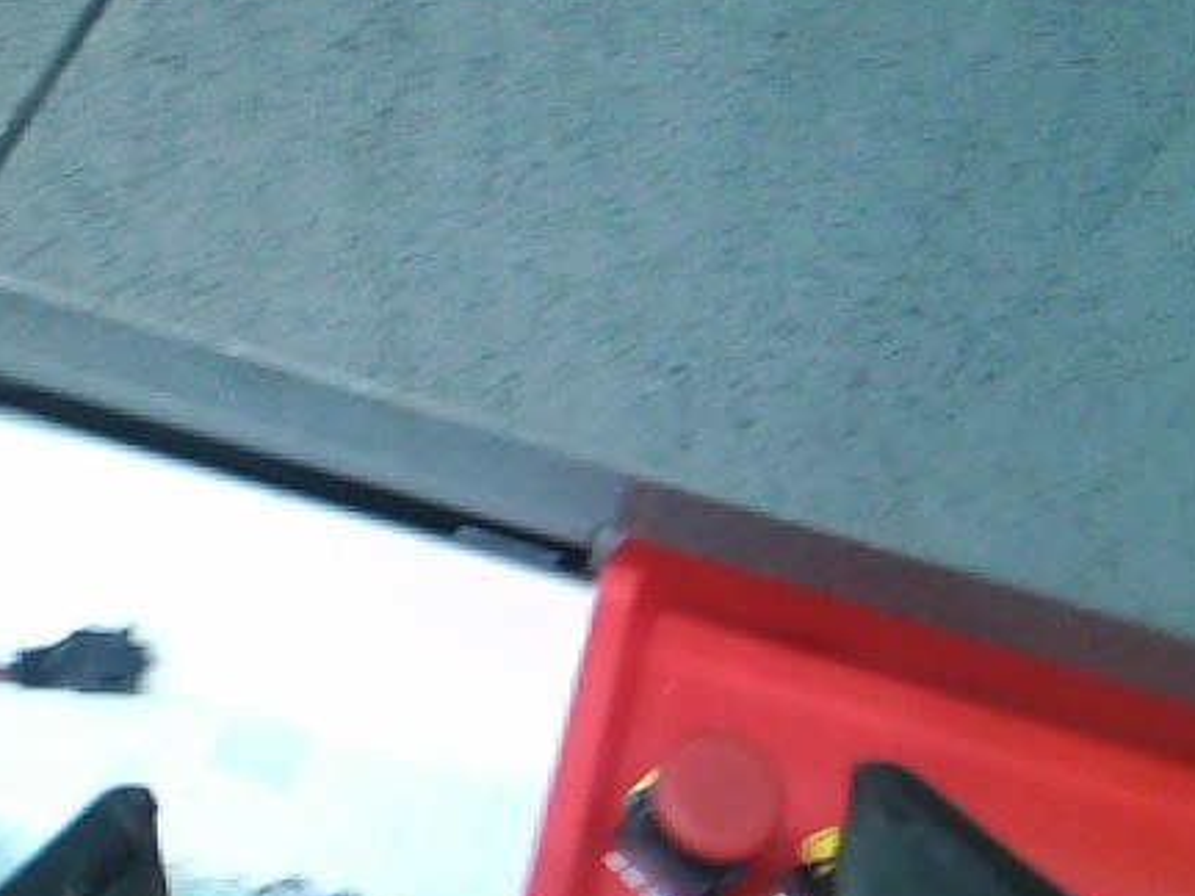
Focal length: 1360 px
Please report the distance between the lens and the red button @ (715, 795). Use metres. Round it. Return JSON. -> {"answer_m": 0.39}
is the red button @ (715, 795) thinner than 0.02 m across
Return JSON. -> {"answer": false}
